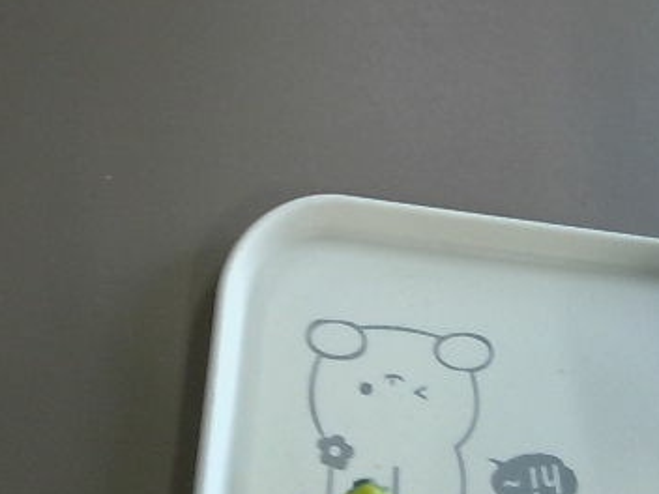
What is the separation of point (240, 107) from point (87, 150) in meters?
0.050

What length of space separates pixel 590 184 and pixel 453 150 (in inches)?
2.03

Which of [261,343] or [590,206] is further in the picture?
[590,206]

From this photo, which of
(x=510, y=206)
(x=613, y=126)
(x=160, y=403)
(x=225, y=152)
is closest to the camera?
(x=160, y=403)

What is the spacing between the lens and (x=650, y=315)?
295 millimetres

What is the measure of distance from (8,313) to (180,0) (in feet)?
0.377

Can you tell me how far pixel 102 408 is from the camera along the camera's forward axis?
240 millimetres

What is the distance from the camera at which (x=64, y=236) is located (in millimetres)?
251

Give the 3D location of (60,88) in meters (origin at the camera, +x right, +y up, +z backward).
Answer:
(-0.082, 0.048, -0.264)

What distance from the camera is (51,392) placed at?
238 mm

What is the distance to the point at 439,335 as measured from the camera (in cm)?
27.2

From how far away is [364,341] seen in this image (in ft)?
0.868

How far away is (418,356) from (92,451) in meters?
0.100

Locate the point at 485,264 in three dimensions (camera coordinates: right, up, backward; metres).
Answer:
(0.051, -0.006, -0.284)

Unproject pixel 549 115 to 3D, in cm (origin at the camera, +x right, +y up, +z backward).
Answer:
(7.8, 4.7, -31.0)

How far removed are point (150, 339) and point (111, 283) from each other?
0.065 ft

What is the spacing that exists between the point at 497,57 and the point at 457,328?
10.2 cm

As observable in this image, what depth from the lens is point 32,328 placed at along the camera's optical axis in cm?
24.2

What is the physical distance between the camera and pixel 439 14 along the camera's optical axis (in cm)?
31.0

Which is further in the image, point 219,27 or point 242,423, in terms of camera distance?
point 219,27

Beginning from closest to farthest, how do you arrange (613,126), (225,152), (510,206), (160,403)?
(160,403)
(225,152)
(510,206)
(613,126)

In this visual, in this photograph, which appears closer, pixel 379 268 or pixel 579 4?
pixel 379 268

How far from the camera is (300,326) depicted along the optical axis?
260 mm
